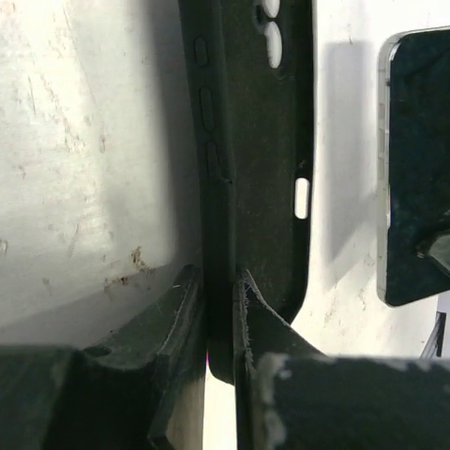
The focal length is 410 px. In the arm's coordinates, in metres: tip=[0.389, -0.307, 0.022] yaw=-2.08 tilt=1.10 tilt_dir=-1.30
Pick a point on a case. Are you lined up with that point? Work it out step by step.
Case: pixel (255, 141)
Going straight down, the gripper lands at: (197, 270)
Error right in the image ≈ 0.023 m
Error up in the image ≈ 0.049 m
Image right, in the arm's axes = (cos(yaw), sin(yaw)) = (cos(-2.08), sin(-2.08)) = (-0.487, -0.873)
Image up, in the arm's axes = (-sin(yaw), cos(yaw)) = (0.873, -0.487)
Move = error right × image right + error up × image up = 0.023 × (-0.487, -0.873) + 0.049 × (0.873, -0.487) = (0.032, -0.044) m
New position = tip + move = (0.389, -0.307) + (0.032, -0.044) = (0.421, -0.351) m
Distance to move = √(0.032² + (-0.044)²) = 0.054 m
Lined up (within 0.02 m)? 0.054 ≥ 0.02, so no
